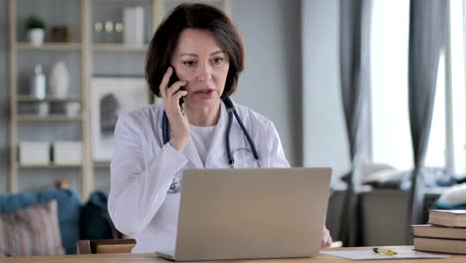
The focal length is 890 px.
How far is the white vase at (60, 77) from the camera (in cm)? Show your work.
Edge pixels: (60, 60), (58, 97)
True size ≈ 31.7 cm
Size in pixels = sqrt((60 - 58)^2 + (97 - 60)^2) = 37 px
Distance = focal length * true size / size in pixels = 890 * 31.7 / 37 = 762.5 cm
